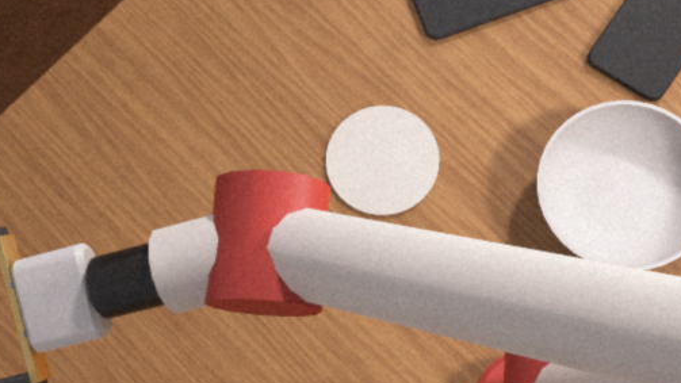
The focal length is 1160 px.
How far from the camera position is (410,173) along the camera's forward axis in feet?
3.33

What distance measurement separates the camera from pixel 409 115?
1027mm

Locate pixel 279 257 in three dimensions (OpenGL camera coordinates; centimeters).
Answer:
(-3.7, -4.0, -69.2)

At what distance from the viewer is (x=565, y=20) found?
3.433 ft

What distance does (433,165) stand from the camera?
3.332ft

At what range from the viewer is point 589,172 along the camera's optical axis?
1.01 metres

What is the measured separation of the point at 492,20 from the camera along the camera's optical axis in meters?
1.05

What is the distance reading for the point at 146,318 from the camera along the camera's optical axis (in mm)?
998

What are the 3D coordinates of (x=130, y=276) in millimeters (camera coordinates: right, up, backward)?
(-134, -54, -732)

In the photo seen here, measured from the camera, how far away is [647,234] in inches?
39.04

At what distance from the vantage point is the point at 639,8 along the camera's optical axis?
1037 mm
